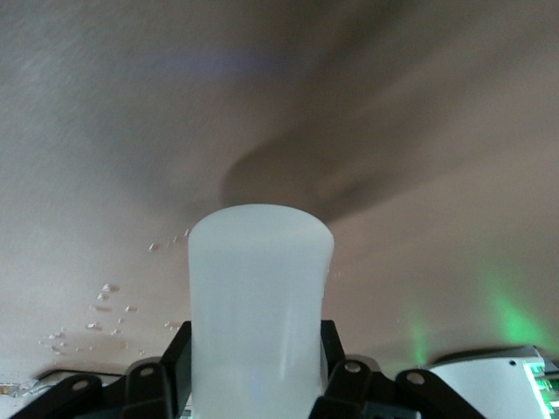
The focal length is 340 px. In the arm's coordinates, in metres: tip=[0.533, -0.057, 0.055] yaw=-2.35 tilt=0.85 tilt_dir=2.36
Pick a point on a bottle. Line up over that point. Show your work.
Bottle: pixel (260, 263)
Going straight down, the gripper lands at: (261, 226)
Offset right in the picture ~ 0.003 m
Offset up in the picture ~ 0.052 m (measured parallel to the ground, though from here the point appears below the landing spot)
Picture right, in the arm's axes = (cos(yaw), sin(yaw)) = (cos(-2.35), sin(-2.35)) = (-0.703, -0.711)
Picture up, in the arm's axes = (-sin(yaw), cos(yaw)) = (0.711, -0.703)
Move = offset right * picture right + offset up * picture up = 0.003 * (-0.703, -0.711) + 0.052 * (0.711, -0.703) = (0.035, -0.039) m
New position = tip + move = (0.533, -0.057) + (0.035, -0.039) = (0.568, -0.096) m
Distance to move = sqrt(0.035**2 + (-0.039)**2) = 0.052 m
Lined up before the move (within 0.02 m)? 0.052 >= 0.02, so no
